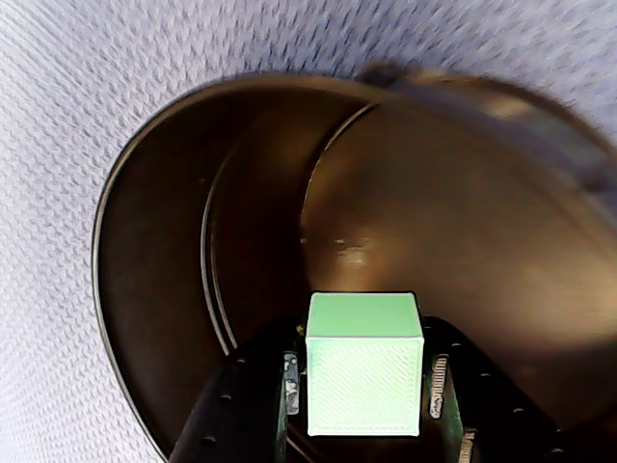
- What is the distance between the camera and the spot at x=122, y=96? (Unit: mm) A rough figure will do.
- The camera is 223 millimetres from the spot at x=122, y=96.
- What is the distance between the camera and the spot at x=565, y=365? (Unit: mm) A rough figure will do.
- The camera is 185 millimetres from the spot at x=565, y=365.
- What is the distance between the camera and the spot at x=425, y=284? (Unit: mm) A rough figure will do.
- The camera is 203 millimetres from the spot at x=425, y=284.
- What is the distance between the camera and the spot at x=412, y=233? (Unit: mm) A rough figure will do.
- The camera is 200 millimetres from the spot at x=412, y=233.
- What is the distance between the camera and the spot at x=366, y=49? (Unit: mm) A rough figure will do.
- The camera is 183 millimetres from the spot at x=366, y=49.
